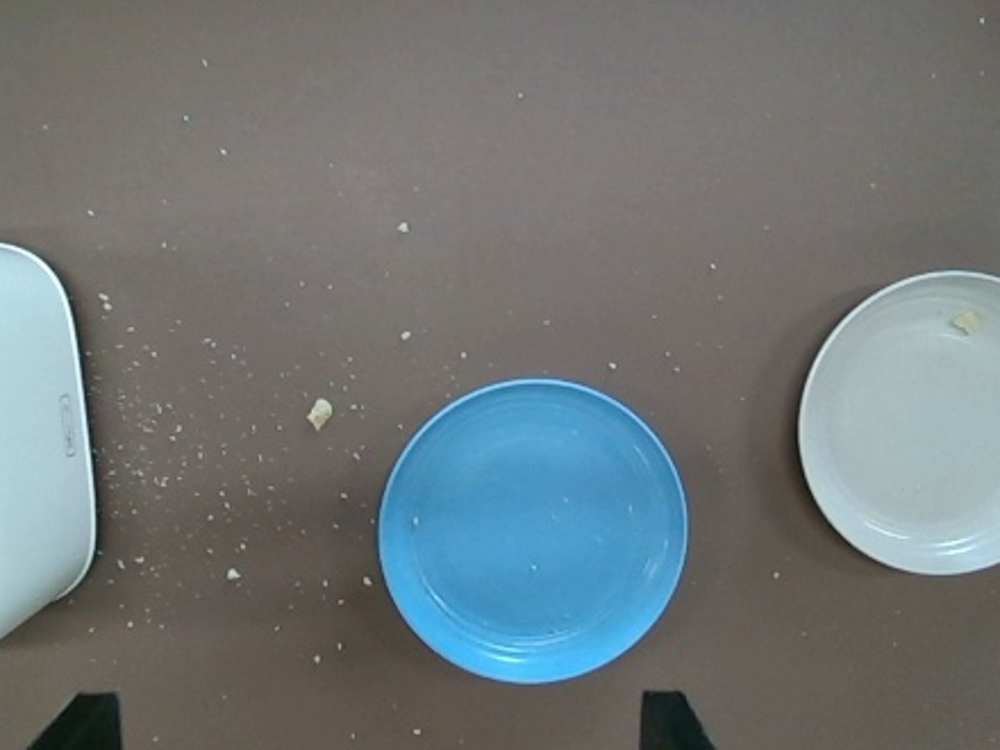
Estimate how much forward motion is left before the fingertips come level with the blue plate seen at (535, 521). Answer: 40.9 centimetres
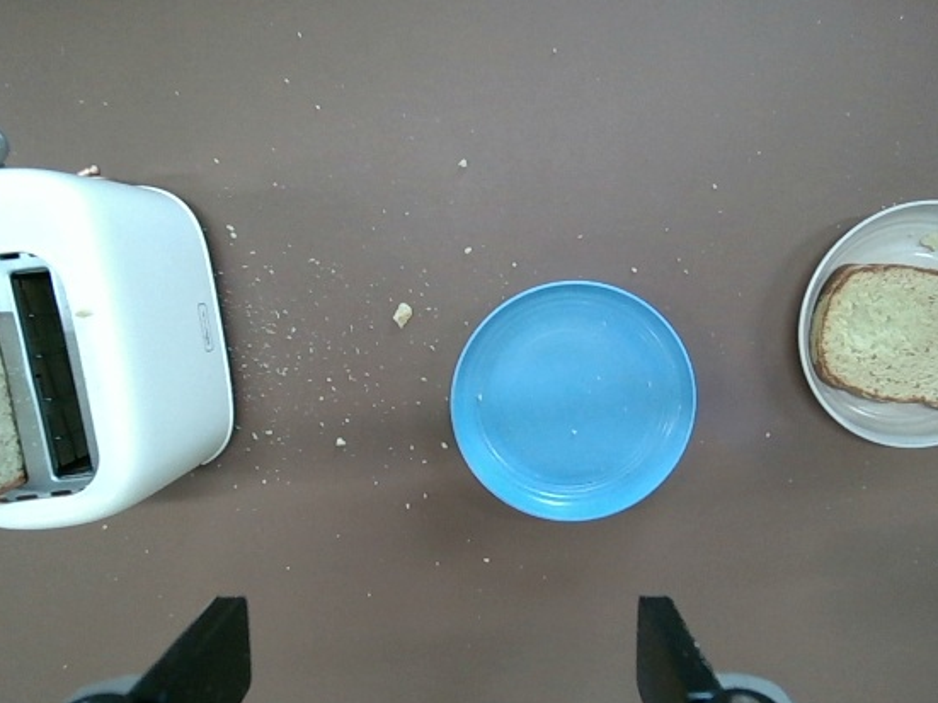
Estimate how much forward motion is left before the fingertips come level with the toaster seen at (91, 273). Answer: 23.1 centimetres
